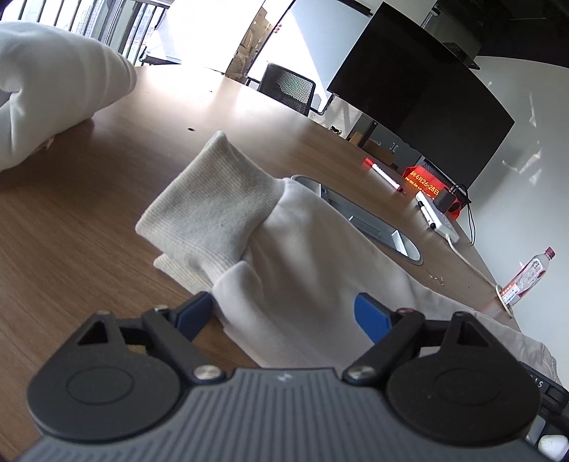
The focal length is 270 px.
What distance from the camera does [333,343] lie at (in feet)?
0.545

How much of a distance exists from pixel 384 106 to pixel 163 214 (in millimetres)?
1763

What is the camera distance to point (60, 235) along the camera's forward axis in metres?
0.133

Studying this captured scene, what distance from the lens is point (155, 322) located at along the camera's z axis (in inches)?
3.19

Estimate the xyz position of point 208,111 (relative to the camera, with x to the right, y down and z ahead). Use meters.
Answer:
(-0.148, -0.234, 0.452)

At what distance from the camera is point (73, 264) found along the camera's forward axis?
127 millimetres

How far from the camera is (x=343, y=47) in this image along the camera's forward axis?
1434mm

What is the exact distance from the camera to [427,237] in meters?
0.531

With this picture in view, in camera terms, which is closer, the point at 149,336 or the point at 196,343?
the point at 149,336

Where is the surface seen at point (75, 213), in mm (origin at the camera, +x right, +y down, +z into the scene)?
(-160, -15, 153)

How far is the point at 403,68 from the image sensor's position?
1.348m

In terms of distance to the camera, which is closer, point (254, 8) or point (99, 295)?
point (99, 295)

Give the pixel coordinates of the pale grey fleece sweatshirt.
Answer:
[320, 256]

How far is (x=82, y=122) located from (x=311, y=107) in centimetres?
164.2

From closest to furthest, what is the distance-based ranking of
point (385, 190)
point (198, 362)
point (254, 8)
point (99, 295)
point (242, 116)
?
1. point (198, 362)
2. point (99, 295)
3. point (242, 116)
4. point (385, 190)
5. point (254, 8)

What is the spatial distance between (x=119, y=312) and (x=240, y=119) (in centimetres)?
45.7

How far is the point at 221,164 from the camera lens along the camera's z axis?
16.2 centimetres

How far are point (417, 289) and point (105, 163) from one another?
1.205ft
